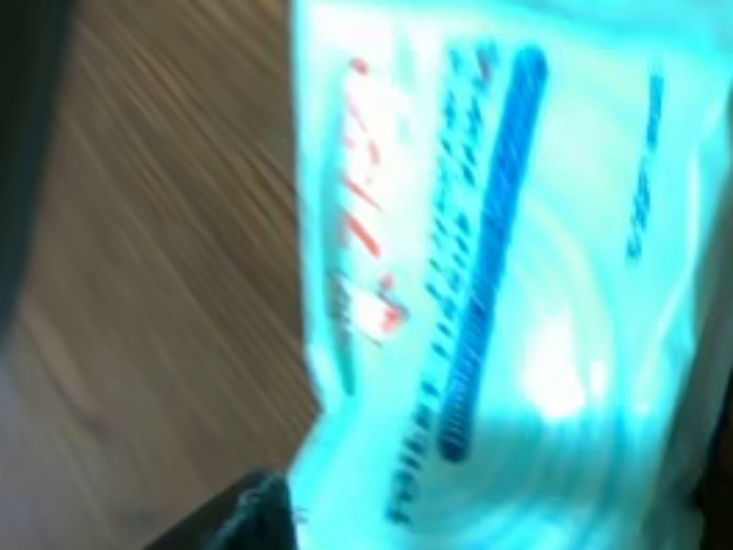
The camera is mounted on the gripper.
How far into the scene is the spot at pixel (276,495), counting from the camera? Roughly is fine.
0.10m
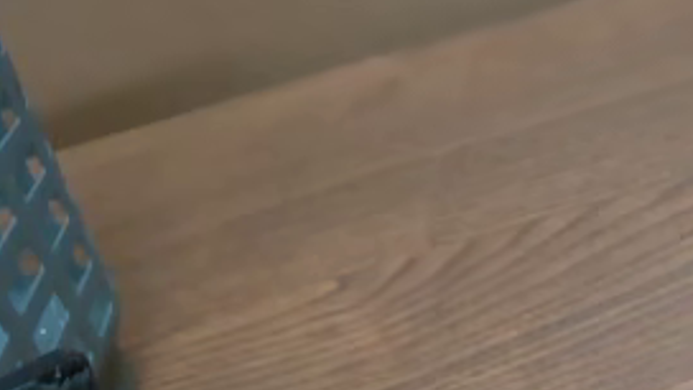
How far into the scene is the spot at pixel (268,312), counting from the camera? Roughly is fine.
0.42m
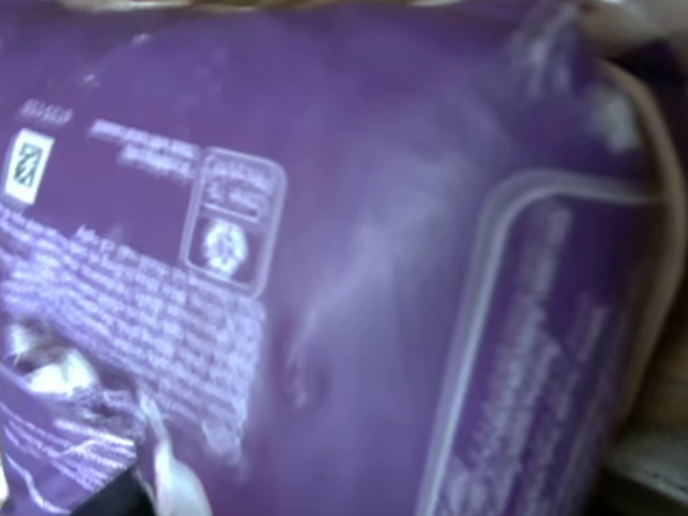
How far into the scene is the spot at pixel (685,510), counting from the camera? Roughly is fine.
0.08m
